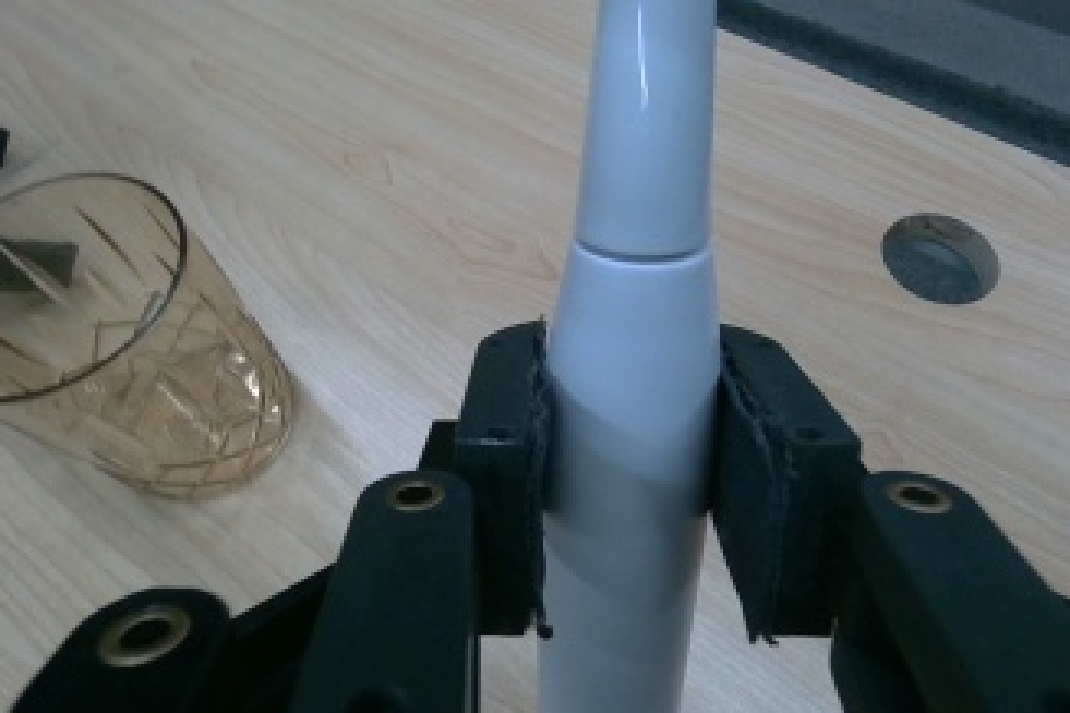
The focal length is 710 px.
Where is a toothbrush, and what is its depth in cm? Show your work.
Position in the image: (629, 351)
Edges: (547, 334), (717, 339)
Span in the image = sqrt((717 - 547)**2 + (339 - 334)**2) = 170 px
Actual span ~ 2.1 cm
Distance from the camera = focal length * actual span / span in the image = 710 * 2.1 / 170 = 8.8 cm
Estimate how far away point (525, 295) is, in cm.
30.9
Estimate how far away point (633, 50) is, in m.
0.074
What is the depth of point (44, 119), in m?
0.378
